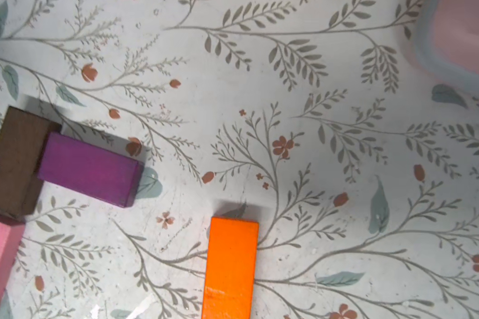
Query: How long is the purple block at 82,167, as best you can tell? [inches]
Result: 2.4 inches
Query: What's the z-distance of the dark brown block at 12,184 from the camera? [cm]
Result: 19.2 centimetres
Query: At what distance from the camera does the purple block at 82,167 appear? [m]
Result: 0.189 metres
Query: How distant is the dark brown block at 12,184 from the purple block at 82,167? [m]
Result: 0.046 metres
